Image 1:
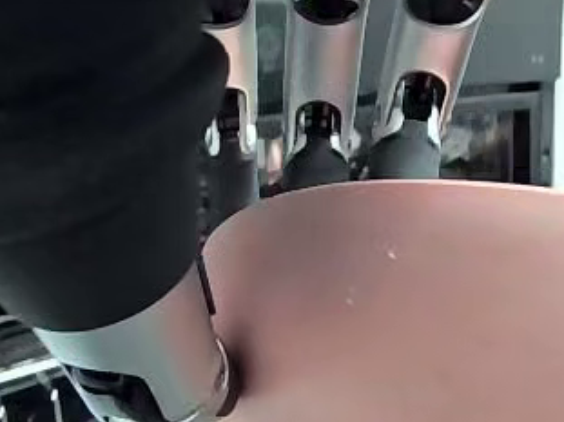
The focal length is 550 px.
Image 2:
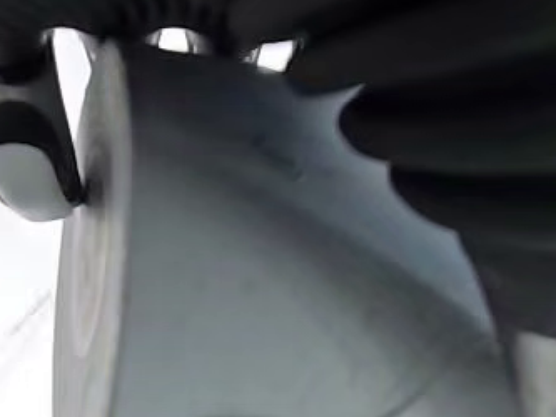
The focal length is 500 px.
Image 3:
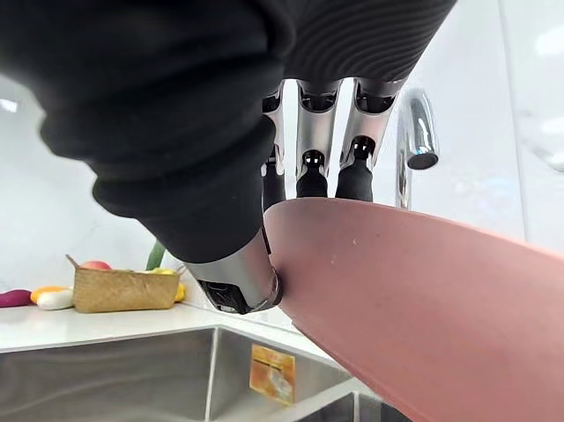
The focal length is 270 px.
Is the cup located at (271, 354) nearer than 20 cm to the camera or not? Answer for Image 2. Yes.
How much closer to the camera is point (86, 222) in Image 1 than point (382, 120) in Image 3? 6 cm.
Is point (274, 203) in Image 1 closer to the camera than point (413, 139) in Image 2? No.
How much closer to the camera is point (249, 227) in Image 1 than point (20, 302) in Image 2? 67 cm.
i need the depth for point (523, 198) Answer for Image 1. ~8 cm.
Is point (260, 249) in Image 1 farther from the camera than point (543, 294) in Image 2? Yes.
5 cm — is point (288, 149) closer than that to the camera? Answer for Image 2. No.
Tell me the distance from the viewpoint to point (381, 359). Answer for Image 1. ~9 cm.
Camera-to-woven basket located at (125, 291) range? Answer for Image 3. ~69 cm.
